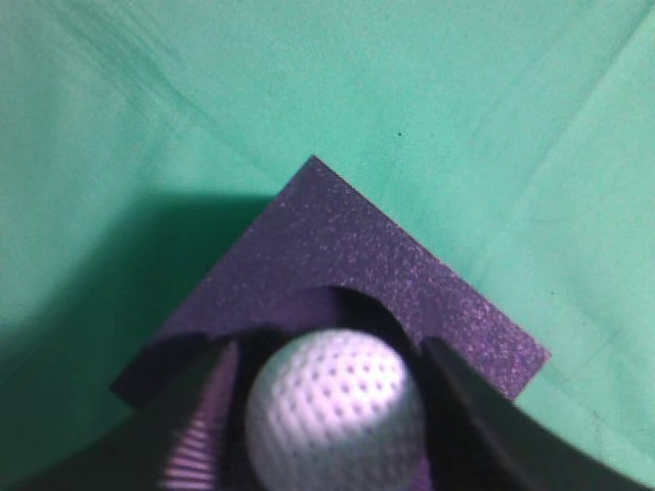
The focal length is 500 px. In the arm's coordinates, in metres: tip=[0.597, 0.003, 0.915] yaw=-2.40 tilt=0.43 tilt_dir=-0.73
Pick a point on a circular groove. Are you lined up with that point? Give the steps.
Circular groove: pixel (353, 306)
Spot straight below the gripper: (324, 332)
Offset right in the picture ~ 0.007 m
Offset up in the picture ~ 0.006 m
Picture right, in the arm's axes = (cos(yaw), sin(yaw)) = (cos(-2.40), sin(-2.40)) = (-0.737, -0.675)
Picture up, in the arm's axes = (-sin(yaw), cos(yaw)) = (0.675, -0.737)
Move = offset right * picture right + offset up * picture up = 0.007 * (-0.737, -0.675) + 0.006 * (0.675, -0.737) = (-0.001, -0.009) m
New position = tip + move = (0.597, 0.003) + (-0.001, -0.009) = (0.596, -0.006) m
Distance to move = sqrt((-0.001)**2 + (-0.009)**2) = 0.009 m
Lined up (within 0.02 m)? 0.009 < 0.02, so yes
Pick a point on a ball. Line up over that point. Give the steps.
Ball: pixel (336, 411)
Spot straight below the gripper: (324, 332)
Offset right in the picture ~ 0.003 m
Offset up in the picture ~ -0.011 m
Picture right, in the arm's axes = (cos(yaw), sin(yaw)) = (cos(-2.40), sin(-2.40)) = (-0.737, -0.675)
Picture up, in the arm's axes = (-sin(yaw), cos(yaw)) = (0.675, -0.737)
Move = offset right * picture right + offset up * picture up = 0.003 * (-0.737, -0.675) + (-0.011) * (0.675, -0.737) = (-0.010, 0.006) m
New position = tip + move = (0.597, 0.003) + (-0.010, 0.006) = (0.587, 0.009) m
Distance to move = sqrt((-0.010)**2 + 0.006**2) = 0.012 m
Already lined up (within 0.02 m)? 0.012 < 0.02, so yes
